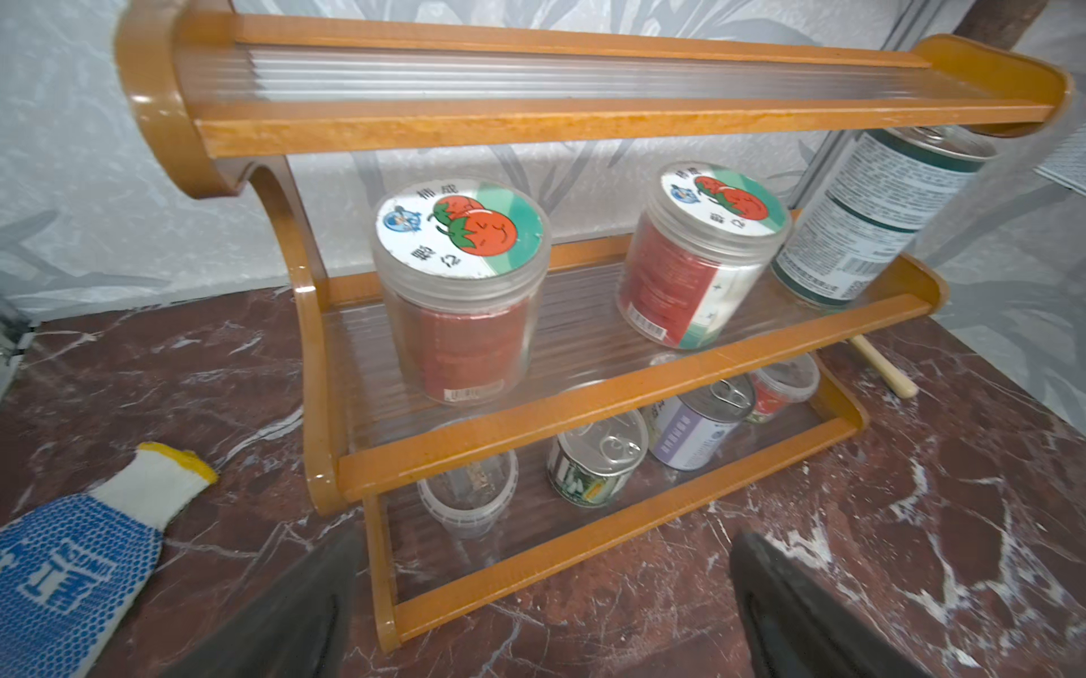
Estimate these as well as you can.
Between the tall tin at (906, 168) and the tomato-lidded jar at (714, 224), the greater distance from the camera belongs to the tall tin.
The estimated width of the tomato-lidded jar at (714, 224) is 7.5 centimetres.
